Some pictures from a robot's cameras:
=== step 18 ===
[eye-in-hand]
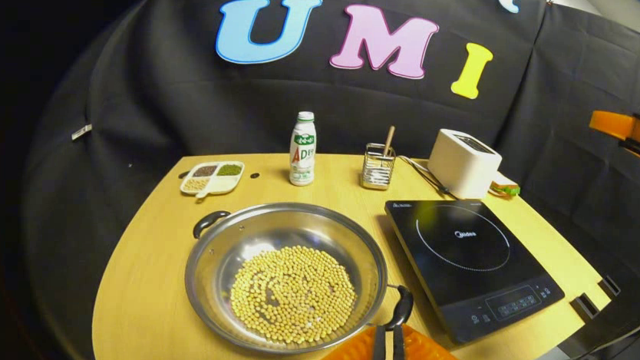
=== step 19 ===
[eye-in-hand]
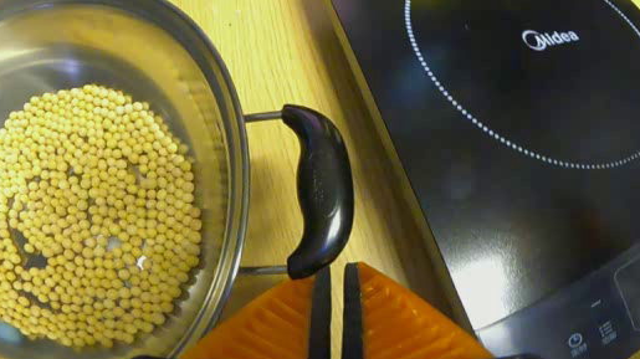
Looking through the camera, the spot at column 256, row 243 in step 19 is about 0.22 m away.
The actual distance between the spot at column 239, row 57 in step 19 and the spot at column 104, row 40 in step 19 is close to 0.10 m.
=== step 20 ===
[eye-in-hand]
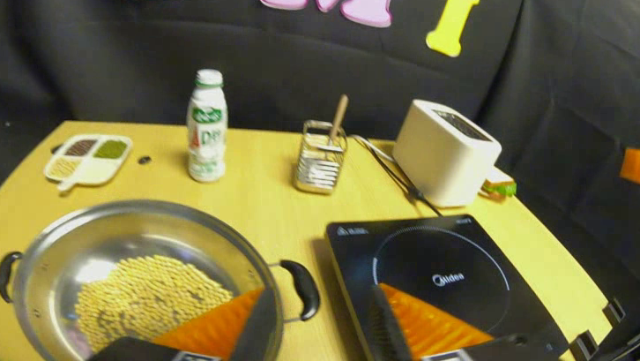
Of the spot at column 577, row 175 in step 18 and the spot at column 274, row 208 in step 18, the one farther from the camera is the spot at column 577, row 175 in step 18.
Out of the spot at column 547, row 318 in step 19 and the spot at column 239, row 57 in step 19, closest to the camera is the spot at column 547, row 318 in step 19.
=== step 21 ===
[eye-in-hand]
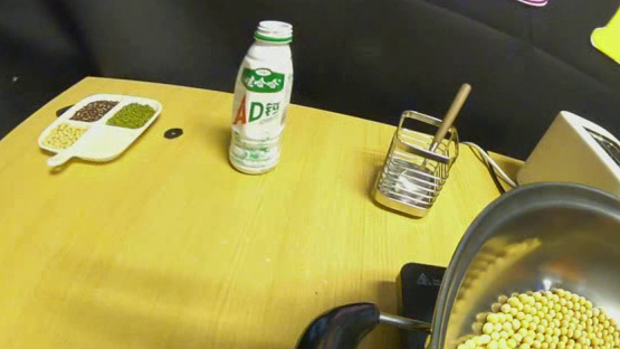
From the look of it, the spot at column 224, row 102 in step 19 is 0.17 m from the camera.
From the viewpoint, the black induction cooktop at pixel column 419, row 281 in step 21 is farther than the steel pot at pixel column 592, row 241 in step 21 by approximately 0.09 m.
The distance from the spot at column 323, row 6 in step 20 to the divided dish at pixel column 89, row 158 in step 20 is 0.66 m.
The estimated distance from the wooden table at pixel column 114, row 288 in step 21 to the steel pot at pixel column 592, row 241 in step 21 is 0.40 m.
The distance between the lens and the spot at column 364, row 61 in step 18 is 0.77 m.
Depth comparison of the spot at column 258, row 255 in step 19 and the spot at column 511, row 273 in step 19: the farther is the spot at column 258, row 255 in step 19.
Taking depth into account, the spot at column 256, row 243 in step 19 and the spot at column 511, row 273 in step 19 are 0.13 m apart.
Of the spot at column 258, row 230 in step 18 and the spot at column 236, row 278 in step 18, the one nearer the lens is the spot at column 236, row 278 in step 18.
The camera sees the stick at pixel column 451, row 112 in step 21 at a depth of 0.44 m.
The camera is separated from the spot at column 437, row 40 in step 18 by 0.72 m.
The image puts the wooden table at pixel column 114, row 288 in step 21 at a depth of 0.28 m.
